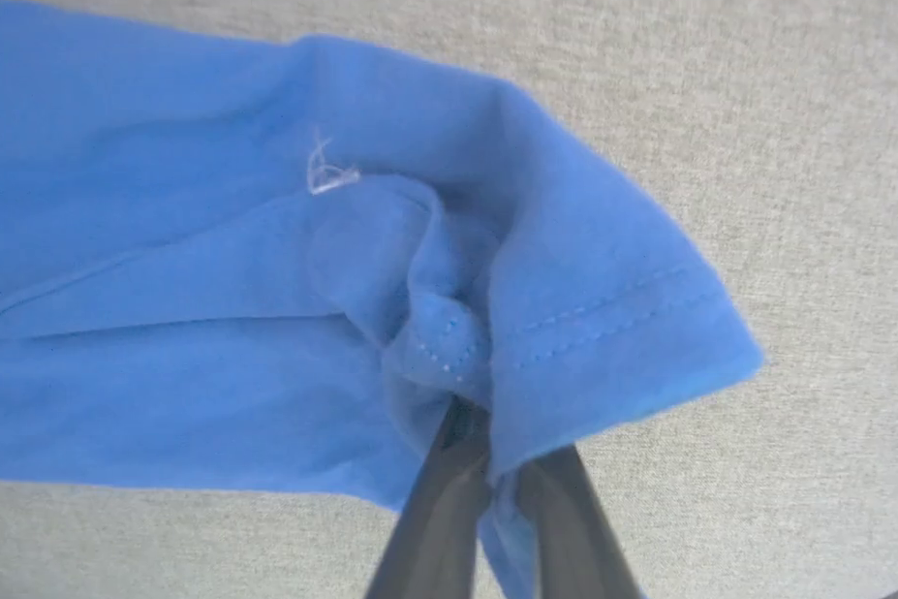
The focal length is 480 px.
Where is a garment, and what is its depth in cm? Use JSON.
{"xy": [155, 276], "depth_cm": 13.0}
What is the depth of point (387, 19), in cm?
12.4
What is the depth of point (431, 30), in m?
0.126
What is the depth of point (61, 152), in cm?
11.9
